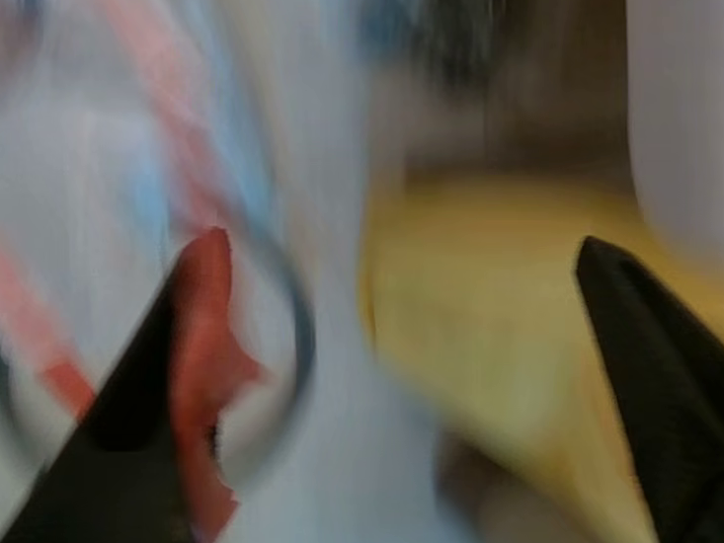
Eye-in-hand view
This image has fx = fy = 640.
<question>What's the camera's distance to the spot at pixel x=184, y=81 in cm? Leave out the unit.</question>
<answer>50</answer>
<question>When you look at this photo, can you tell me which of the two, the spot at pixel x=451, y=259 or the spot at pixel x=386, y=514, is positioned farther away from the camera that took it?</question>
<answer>spot at pixel x=386, y=514</answer>
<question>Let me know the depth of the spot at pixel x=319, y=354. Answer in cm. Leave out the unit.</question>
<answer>58</answer>
